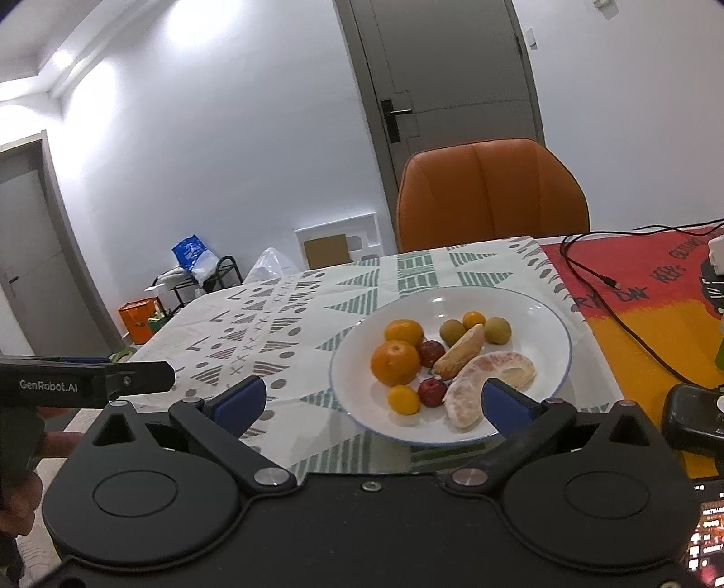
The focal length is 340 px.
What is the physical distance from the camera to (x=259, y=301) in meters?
0.56

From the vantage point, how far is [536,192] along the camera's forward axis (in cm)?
73.7

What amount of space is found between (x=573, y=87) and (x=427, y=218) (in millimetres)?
961

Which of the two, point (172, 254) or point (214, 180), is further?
point (172, 254)

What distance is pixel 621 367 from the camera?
0.801 ft

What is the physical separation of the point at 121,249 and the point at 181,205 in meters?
0.78

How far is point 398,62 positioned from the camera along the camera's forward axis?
4.551 ft

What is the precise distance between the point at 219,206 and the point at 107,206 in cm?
109.8

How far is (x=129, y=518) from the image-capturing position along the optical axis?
1.41 inches

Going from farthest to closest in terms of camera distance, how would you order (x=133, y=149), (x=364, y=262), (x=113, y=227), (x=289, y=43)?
(x=113, y=227), (x=133, y=149), (x=289, y=43), (x=364, y=262)

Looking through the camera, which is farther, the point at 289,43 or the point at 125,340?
the point at 125,340

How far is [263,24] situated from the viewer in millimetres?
1321

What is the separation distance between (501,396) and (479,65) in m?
1.79

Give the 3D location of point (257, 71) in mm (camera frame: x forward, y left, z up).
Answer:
(1465, 629, 1247)

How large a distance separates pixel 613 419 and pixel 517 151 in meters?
0.84

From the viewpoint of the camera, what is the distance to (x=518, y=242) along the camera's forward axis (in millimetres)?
521

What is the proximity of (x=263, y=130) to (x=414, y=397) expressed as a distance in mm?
1815

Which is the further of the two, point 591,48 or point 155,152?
point 155,152

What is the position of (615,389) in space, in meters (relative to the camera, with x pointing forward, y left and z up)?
(0.205, -0.189, -0.070)

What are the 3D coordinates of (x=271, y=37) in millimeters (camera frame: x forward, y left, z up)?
(1362, 546, 1418)

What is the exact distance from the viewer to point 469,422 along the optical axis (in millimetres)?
233

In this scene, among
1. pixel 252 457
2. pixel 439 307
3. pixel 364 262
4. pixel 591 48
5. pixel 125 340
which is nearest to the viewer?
pixel 252 457

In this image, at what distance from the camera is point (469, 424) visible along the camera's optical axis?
0.23 m
